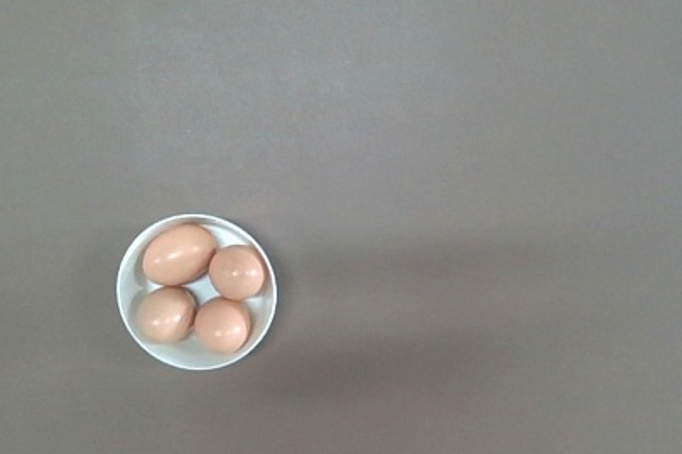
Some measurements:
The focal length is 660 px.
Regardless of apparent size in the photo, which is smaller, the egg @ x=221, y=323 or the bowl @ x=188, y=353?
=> The egg
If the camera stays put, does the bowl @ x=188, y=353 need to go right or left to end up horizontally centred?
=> Right
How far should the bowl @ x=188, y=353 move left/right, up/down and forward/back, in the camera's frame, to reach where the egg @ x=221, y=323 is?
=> Right by 1.1 inches, up by 1.0 inches, back by 0.5 inches
